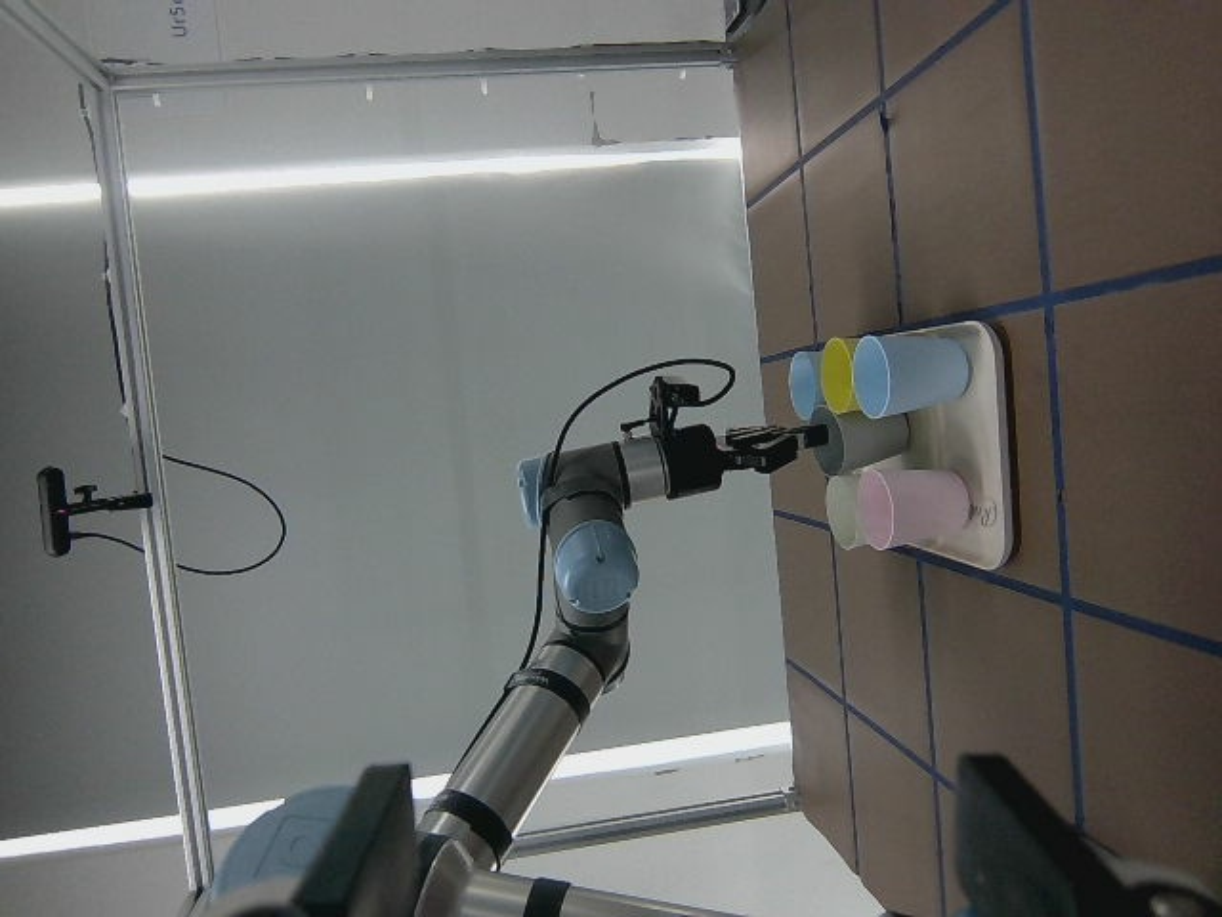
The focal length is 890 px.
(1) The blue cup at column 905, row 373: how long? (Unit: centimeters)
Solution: 10.2cm.
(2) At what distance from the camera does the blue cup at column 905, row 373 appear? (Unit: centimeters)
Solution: 78.9cm.
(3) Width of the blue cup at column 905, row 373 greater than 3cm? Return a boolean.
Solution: True
